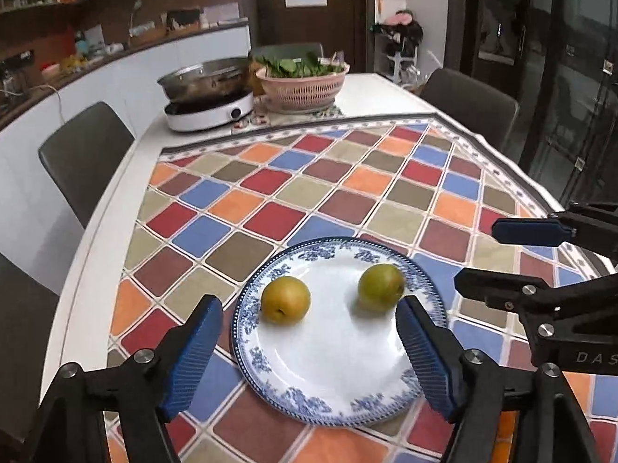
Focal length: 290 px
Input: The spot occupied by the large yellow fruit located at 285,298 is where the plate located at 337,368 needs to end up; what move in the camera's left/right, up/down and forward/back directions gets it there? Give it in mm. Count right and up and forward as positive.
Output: (-48, +66, +15)
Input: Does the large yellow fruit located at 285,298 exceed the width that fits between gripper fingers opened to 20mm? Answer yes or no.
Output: yes
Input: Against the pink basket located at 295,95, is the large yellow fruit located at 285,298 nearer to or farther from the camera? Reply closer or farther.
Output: closer
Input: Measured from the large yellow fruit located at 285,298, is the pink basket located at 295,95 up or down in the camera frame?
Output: up
